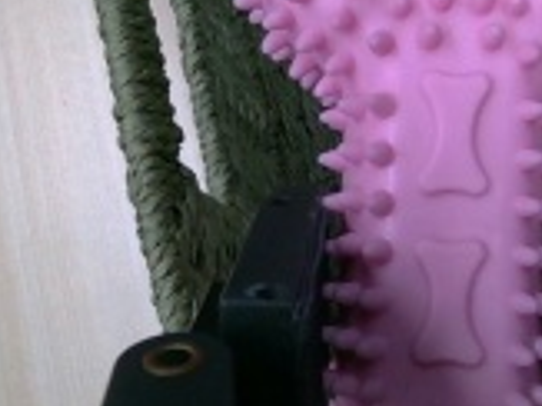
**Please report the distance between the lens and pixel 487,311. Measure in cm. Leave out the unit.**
7.4

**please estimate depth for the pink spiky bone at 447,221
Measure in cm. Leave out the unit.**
7.5

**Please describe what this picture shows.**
The picture shows a close view of a pink, spiky item and a dark green woven item beside black gripper parts, with a pale surface at the left.

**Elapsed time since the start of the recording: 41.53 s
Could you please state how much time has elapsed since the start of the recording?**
The elapsed time since the start of the recording is 41.53 seconds.

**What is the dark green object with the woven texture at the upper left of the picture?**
It appears to be a woven item made of dark green cord or yarn.

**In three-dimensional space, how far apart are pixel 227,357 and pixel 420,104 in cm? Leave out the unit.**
3.3

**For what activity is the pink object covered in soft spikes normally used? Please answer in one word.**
Chewing

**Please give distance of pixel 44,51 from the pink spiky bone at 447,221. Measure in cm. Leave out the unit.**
24.9

